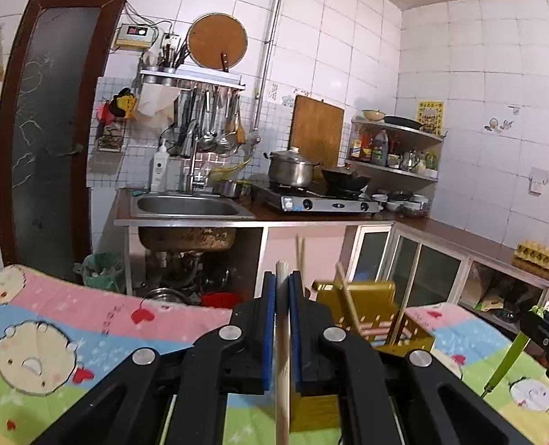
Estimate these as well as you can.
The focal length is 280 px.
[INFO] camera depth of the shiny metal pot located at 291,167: 1.38 meters
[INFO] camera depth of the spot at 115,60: 1.11 meters
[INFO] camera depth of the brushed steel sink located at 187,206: 1.24 meters
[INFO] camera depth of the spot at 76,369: 0.25 meters
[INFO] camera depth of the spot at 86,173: 1.23 meters
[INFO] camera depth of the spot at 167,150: 1.37 meters
